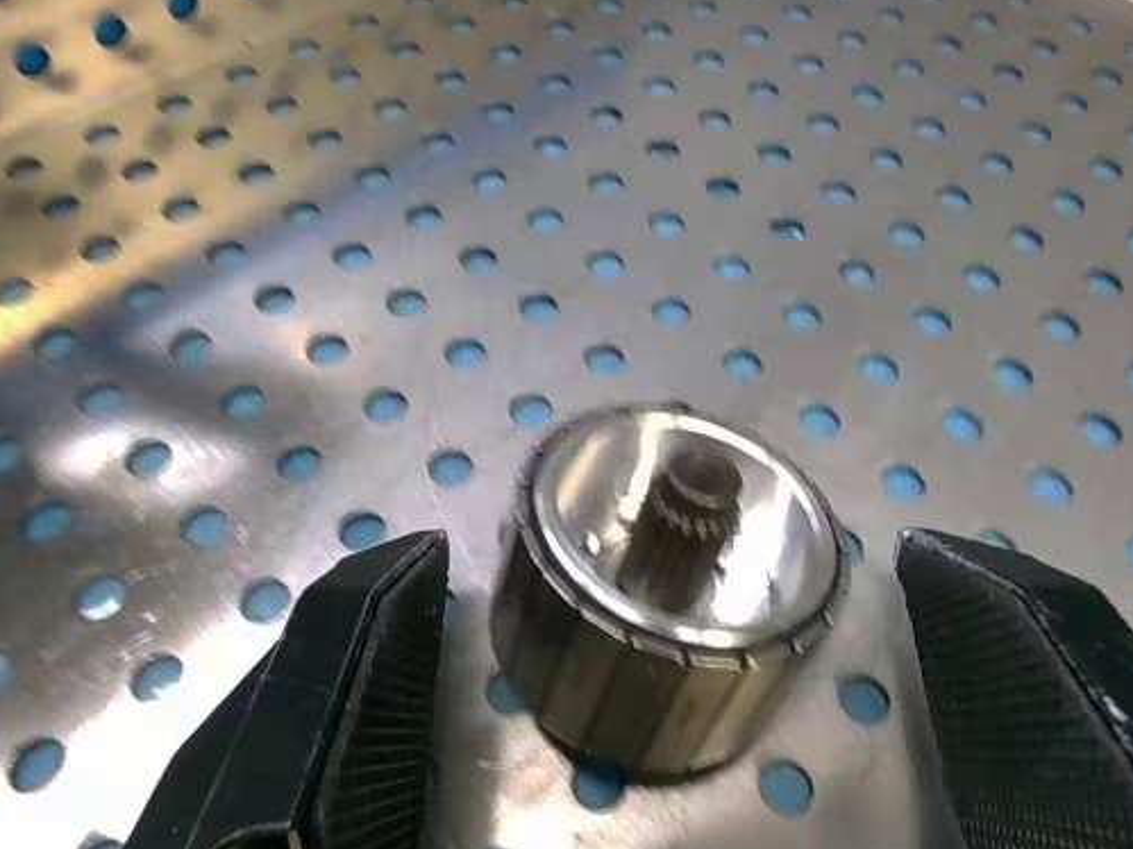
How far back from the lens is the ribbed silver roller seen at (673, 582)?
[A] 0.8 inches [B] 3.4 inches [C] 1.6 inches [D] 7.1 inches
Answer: [B] 3.4 inches
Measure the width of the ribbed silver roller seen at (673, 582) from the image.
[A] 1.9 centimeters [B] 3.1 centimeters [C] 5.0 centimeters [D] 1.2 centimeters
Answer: [B] 3.1 centimeters
